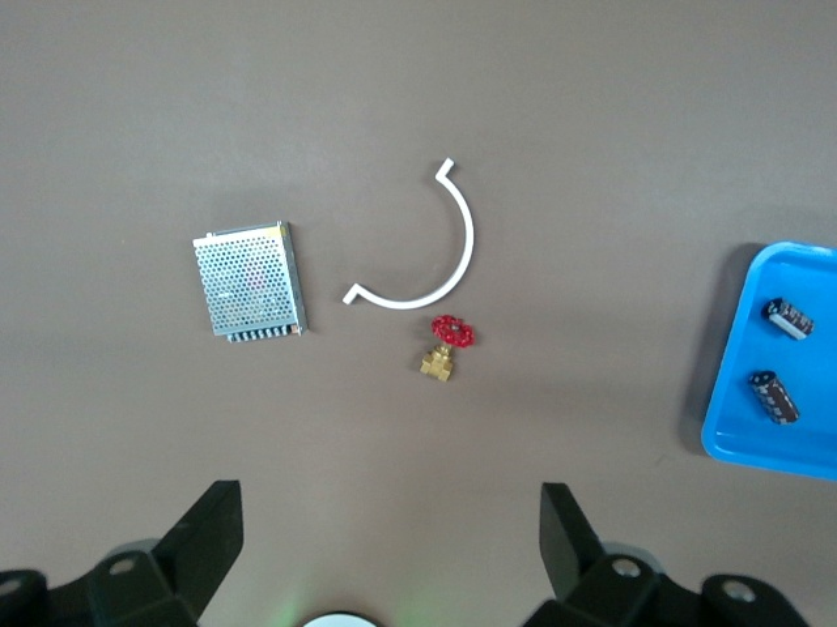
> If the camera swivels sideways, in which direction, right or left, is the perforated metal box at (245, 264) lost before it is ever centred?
Right.
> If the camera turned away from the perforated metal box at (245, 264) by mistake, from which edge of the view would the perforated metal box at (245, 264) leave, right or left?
Left.
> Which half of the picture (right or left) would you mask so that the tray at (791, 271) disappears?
Right.
